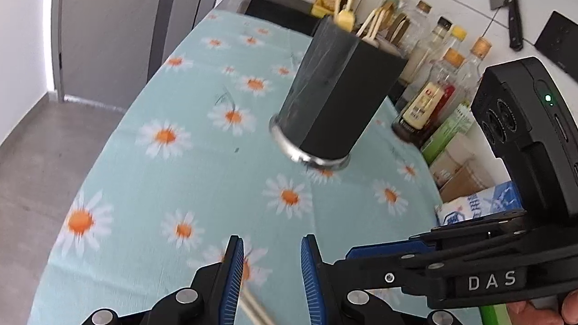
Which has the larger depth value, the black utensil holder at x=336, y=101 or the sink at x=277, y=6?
Comparing how far the black utensil holder at x=336, y=101 and the sink at x=277, y=6 are from the camera, the farther is the sink.
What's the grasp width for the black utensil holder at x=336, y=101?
Edge to edge, the black utensil holder at x=336, y=101 spans 99 mm.
